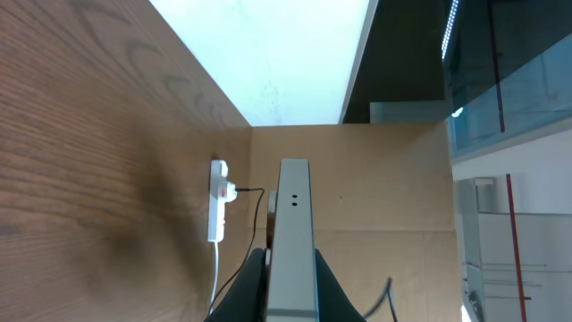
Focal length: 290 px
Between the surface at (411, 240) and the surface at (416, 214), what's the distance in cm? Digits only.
9.5
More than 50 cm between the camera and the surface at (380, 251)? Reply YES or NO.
YES
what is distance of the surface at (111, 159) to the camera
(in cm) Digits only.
37.7
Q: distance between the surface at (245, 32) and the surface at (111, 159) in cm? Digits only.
34.2
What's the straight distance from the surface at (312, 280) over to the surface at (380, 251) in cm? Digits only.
107.9
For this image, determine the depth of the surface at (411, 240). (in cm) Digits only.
104.4
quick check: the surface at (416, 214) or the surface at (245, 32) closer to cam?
surface at (245, 32)
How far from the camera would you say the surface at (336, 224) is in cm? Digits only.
109.0
